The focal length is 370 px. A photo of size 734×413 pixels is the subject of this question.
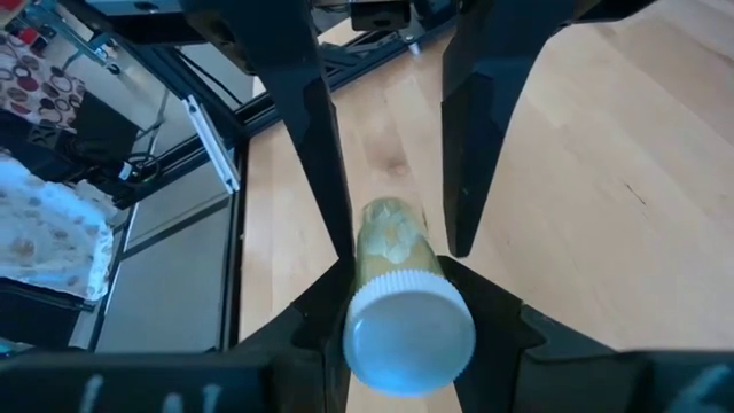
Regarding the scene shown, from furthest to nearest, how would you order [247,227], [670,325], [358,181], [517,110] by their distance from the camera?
[247,227]
[358,181]
[517,110]
[670,325]

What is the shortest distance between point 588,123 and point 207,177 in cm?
53.5

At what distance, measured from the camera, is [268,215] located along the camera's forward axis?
19.09 inches

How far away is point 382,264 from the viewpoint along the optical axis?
88 mm

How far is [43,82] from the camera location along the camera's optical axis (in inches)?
92.30

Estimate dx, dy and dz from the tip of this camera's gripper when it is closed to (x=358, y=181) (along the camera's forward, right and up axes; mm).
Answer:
(332, -17, 46)

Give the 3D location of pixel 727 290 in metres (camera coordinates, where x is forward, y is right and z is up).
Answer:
(0.233, 0.230, -0.054)

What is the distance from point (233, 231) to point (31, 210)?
2.257 metres

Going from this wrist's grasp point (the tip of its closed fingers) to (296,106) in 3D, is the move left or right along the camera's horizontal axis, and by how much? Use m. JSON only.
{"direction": "left", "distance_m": 0.030}

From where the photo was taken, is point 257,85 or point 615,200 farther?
point 257,85

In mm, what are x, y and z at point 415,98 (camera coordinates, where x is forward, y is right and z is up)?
(473, 65, 136)

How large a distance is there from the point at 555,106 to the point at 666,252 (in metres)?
0.173

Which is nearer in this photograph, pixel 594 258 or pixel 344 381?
pixel 344 381

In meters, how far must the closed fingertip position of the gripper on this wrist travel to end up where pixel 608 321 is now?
0.222

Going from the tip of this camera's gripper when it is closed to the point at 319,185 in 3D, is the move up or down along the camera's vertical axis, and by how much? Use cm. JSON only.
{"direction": "up", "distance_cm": 2.5}

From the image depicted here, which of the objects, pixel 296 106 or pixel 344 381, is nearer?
pixel 344 381

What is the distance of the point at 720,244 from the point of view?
0.247 metres

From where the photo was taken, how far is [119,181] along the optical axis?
2.054 feet

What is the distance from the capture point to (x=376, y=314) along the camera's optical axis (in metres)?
0.074

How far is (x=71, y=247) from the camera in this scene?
2.137m

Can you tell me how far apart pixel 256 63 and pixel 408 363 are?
3.37 inches

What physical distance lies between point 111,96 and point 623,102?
3865 mm

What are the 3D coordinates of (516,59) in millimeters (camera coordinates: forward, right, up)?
(101, 42, 40)

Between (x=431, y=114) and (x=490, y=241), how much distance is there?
186mm

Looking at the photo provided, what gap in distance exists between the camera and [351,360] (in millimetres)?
77

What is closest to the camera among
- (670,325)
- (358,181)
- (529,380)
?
(529,380)

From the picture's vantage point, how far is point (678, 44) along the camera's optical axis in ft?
1.122
